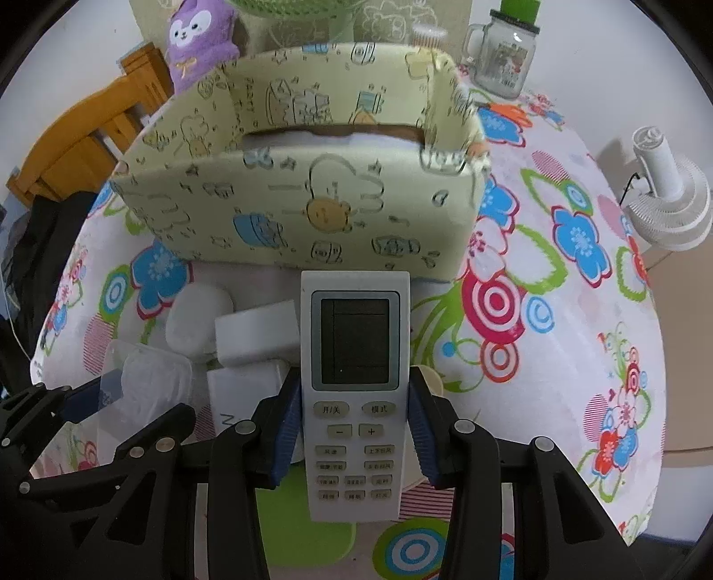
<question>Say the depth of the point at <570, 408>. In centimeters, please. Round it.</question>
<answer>Approx. 14 cm.</answer>
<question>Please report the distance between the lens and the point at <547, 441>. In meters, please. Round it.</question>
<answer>Approx. 0.06 m.</answer>
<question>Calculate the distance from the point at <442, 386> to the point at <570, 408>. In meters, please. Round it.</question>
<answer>Approx. 0.11 m.</answer>
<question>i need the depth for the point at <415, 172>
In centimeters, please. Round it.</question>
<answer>Approx. 9 cm.</answer>
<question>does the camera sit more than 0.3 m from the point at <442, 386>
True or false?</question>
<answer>False.</answer>
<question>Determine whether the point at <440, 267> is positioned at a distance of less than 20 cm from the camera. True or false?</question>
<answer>True.</answer>
